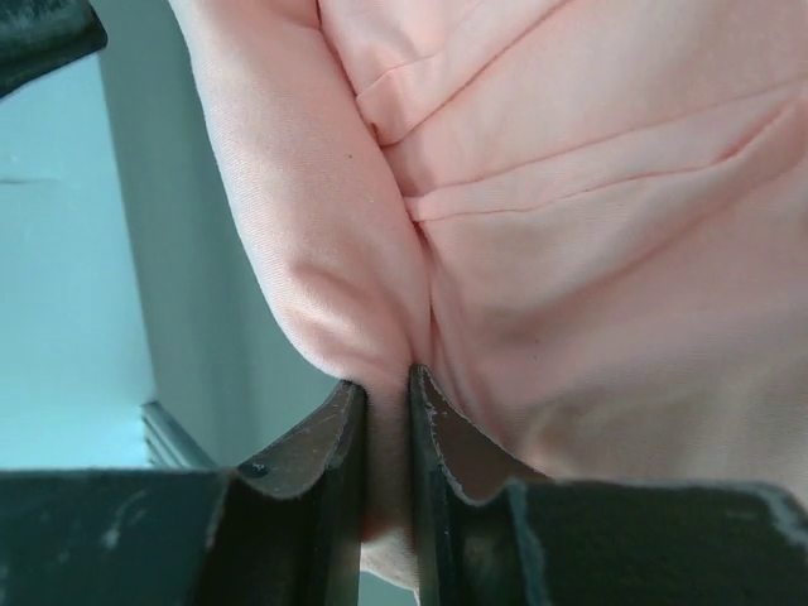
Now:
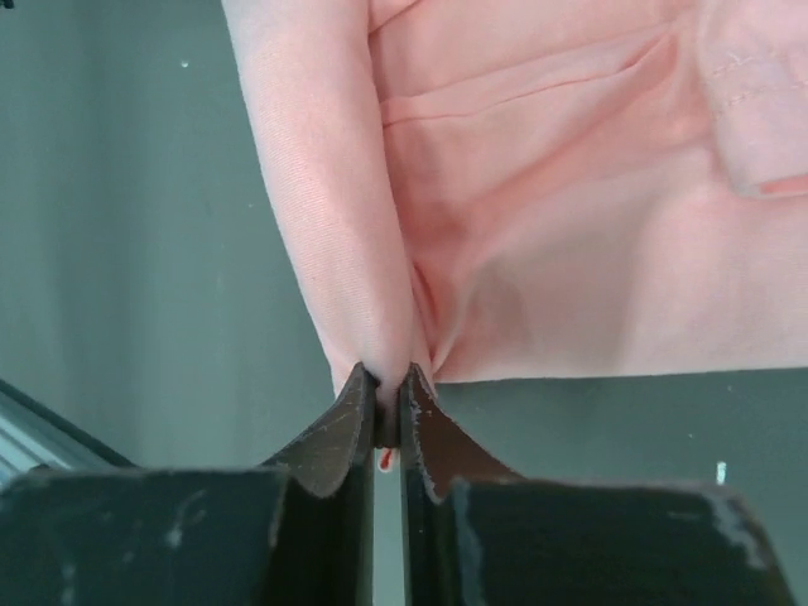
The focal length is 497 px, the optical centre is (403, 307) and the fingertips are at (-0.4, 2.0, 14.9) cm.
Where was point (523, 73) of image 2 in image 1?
[592, 158]
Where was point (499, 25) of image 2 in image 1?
[562, 98]
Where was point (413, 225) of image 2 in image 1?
[467, 331]
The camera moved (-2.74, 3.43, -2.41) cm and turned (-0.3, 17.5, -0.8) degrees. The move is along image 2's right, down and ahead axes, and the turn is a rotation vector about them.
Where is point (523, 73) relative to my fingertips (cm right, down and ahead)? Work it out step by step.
In image 1: (592, 158)
Lens distortion: small
Without the rotation = (592, 158) rotated by (0.3, -17.5, 0.8) degrees = (434, 166)
Shift in y = 166 - 73 = 93 px
Pixels from centre = 166 - 307 = -141 px
Depth = (focal length × move down - pixels from centre × move ahead) / shift = (497 × 3.43 - (-141) × (-2.41)) / 93 = (1704.71 - 339.81) / 93 = 1364.9 / 93 = 14.7 cm
Right of the camera = (x - centre x) × depth / focal length = (523 - 403) × 14.7 / 497 = 3.5 cm
Down from the camera = (y - centre y) × depth / focal length = (73 - 307) × 14.7 / 497 = -6.9 cm
From the fingertips = (right, down, depth) - fingertips = (3.5, -6.9, 14.7) - (-0.4, 2.0, 14.9) = (3.9, -8.9, -0.2) cm
Would closing now pinch that exact spot? no
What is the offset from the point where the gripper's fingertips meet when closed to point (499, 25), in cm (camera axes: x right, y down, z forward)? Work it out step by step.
In image 1: (562, 98)
Lens distortion: small
Without the rotation = (562, 98) rotated by (0.3, -17.5, 0.8) degrees = (408, 106)
Shift in x = 408 - 499 = -91 px
Pixels from centre = 408 - 403 = 5 px
Depth = (focal length × move right - pixels from centre × move ahead) / shift = (497 × (-2.74) - 5 × (-2.41)) / (-91) = (-1361.78 - (-12.05)) / (-91) = -1349.73 / (-91) = 14.8 cm
Right of the camera = (x - centre x) × depth / focal length = (499 - 403) × 14.8 / 497 = 2.9 cm
Down from the camera = (y - centre y) × depth / focal length = (25 - 307) × 14.8 / 497 = -8.4 cm
From the fingertips = (right, down, depth) - fingertips = (2.9, -8.4, 14.8) - (-0.4, 2.0, 14.9) = (3.3, -10.4, -0.1) cm
Would closing now pinch that exact spot? no
